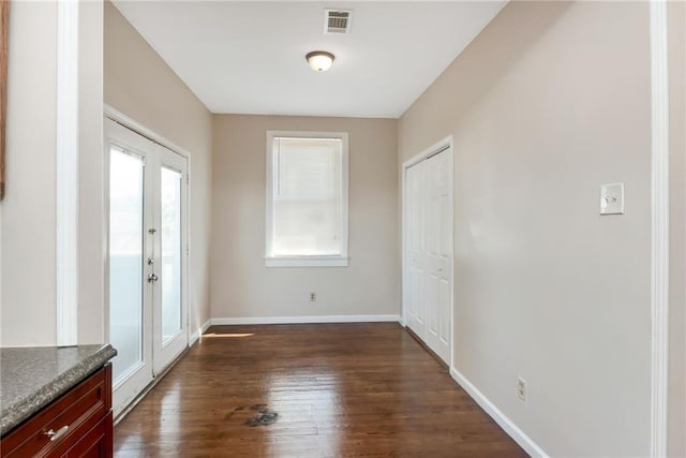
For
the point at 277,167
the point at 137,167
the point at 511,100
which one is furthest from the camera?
the point at 277,167

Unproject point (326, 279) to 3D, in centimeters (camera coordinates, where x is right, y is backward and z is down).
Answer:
(-22, -484, 67)

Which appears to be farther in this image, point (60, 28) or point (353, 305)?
point (353, 305)

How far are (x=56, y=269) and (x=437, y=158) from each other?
3134mm

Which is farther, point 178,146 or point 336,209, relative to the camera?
point 336,209

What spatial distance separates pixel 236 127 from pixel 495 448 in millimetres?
4289

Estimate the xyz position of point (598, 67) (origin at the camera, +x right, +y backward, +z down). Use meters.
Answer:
(1.11, -1.59, -0.70)

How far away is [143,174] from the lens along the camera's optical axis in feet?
9.26

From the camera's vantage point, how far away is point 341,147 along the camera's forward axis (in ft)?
15.9

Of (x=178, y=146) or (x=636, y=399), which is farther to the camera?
(x=178, y=146)

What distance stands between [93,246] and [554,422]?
7.36 ft

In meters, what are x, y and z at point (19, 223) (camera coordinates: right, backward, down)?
(-1.01, -1.15, -0.02)

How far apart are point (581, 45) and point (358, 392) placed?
2.58 metres

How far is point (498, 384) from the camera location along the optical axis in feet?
7.85

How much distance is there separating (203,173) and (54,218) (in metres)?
3.28

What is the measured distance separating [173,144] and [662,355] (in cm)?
359

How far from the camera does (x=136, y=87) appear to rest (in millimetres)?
2643

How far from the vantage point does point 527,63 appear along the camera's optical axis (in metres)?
2.08

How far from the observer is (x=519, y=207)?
7.12ft

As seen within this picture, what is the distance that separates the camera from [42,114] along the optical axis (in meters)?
1.16

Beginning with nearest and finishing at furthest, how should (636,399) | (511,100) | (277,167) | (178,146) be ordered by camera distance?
(636,399)
(511,100)
(178,146)
(277,167)

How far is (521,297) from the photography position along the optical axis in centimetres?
215

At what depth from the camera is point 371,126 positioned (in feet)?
16.0
